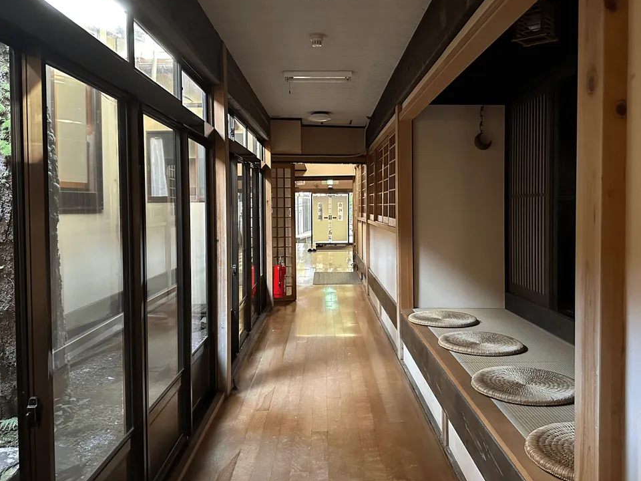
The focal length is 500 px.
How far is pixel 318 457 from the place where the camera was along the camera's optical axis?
283cm

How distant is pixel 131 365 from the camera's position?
2.16 meters

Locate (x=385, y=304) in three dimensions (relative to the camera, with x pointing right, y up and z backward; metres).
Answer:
(0.72, -0.70, -5.46)

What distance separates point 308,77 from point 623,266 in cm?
373

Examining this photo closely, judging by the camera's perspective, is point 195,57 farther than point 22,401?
Yes

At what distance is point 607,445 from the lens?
104cm

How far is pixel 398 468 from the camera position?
270 cm

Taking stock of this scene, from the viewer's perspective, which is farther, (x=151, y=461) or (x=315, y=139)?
(x=315, y=139)

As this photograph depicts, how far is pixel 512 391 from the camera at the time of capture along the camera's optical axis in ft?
7.11

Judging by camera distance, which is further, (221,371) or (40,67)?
(221,371)

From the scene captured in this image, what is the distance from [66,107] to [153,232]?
3.17ft

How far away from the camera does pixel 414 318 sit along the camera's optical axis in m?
3.81

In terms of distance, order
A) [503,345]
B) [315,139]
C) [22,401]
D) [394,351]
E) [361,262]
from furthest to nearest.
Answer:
[361,262] → [315,139] → [394,351] → [503,345] → [22,401]

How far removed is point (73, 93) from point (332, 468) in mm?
2182

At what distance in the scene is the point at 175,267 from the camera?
112 inches

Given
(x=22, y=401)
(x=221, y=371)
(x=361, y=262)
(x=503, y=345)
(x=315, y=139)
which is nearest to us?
(x=22, y=401)

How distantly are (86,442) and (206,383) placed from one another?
1809mm

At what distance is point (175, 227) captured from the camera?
2.84m

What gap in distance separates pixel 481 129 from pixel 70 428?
142 inches

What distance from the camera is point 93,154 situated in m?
1.83

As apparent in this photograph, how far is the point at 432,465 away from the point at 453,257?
6.27ft

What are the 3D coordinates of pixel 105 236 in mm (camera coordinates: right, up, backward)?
(-834, 16, -1979)

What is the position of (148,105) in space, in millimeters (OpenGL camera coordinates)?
(-778, 612, -2282)
